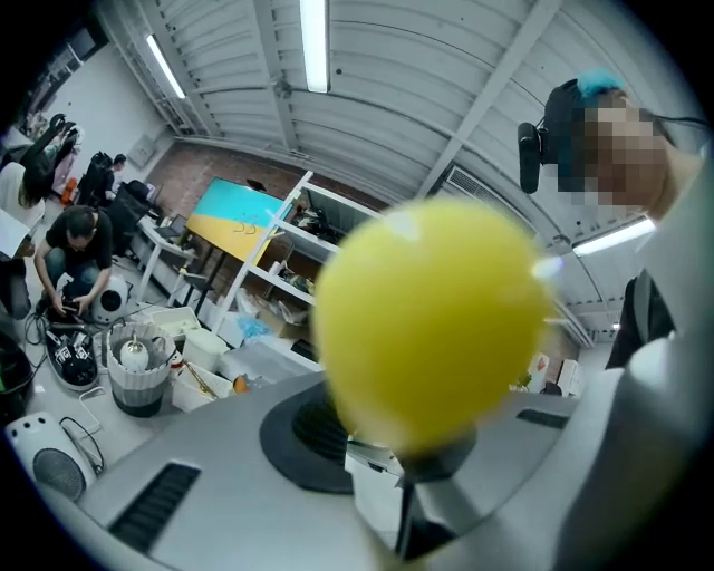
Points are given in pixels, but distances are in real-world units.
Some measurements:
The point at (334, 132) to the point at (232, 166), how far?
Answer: 1.76 metres
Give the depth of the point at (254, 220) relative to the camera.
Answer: 1.45 metres
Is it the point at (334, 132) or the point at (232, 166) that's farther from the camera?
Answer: the point at (232, 166)
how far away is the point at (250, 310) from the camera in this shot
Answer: 1.22 metres
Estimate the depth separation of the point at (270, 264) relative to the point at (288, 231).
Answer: 0.51 metres
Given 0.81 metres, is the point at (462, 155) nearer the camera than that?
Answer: no
